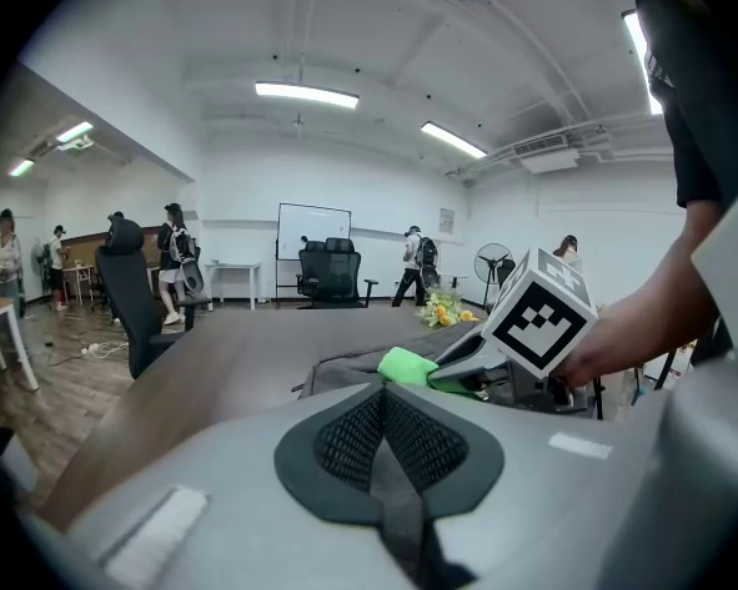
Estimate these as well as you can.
Question: What depth would a depth sensor at the camera report for the spot at (350,165)? Round it. Reply in plain English.
Answer: Depth: 10 feet.

Question: How far into the scene is the spot at (286,268), counting from the camera? Round it. Reply in plain English.
Answer: It's roughly 10 feet from the lens.

Question: Looking at this photo, what's the depth of the spot at (256,162)? Round it. Reply in plain English.
Answer: I'd estimate 8 feet.

Question: Kindly provide the distance between the spot at (508,373) and the spot at (341,265). Round it. Reply in plain English.
Answer: About 7 feet, straight-line.

Question: How much distance lies between the spot at (350,165) and the spot at (286,268), point to point? Round it. Reply in plain English.
Answer: I'd say 7 feet.

Question: Please determine whether the spot at (289,248) is closer to the camera than the spot at (341,265).
Answer: No.

Question: Estimate the true distance between the spot at (289,248) and the spot at (256,162). Round it. Reply in plain English.
Answer: About 5 feet apart.

Question: Depth comparison between the spot at (482,362) and the spot at (508,373): which is farther? Reply in plain English.
Answer: The spot at (482,362) is the farther one.

